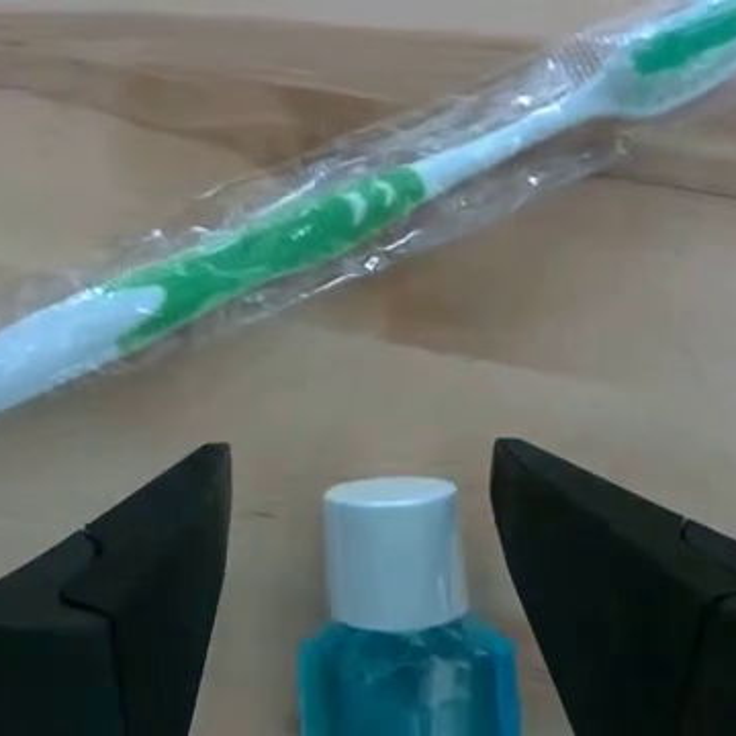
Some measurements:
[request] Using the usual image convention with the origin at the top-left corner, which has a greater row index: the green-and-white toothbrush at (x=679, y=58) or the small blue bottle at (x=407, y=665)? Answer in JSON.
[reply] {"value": "the small blue bottle"}
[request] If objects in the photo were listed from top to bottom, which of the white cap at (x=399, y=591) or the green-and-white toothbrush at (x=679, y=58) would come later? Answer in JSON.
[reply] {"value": "the white cap"}
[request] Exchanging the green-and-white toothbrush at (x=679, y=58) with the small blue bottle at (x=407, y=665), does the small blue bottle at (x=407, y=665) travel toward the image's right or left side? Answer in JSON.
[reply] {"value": "right"}
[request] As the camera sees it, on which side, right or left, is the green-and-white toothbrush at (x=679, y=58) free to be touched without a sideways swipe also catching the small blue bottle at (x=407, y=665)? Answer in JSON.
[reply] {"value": "right"}
